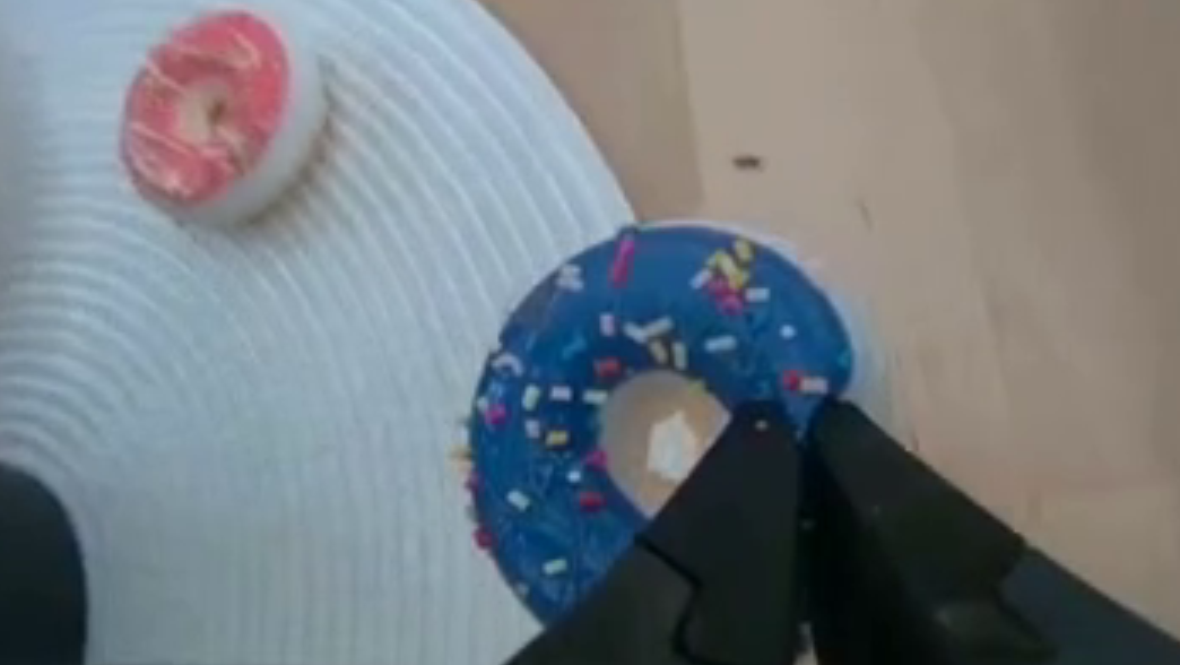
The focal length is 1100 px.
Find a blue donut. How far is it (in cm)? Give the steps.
Location: (676, 300)
Edge pixels: (473, 509), (791, 261)
Size in the image = √((791 - 473)² + (509 - 261)²) = 403 px
Real size ≈ 4.3 cm
Depth = focal length · real size / size in the image = 1100 · 4.3 / 403 = 11.7 cm
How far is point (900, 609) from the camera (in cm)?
6.8
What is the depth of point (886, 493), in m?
0.085
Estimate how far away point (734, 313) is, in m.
0.113
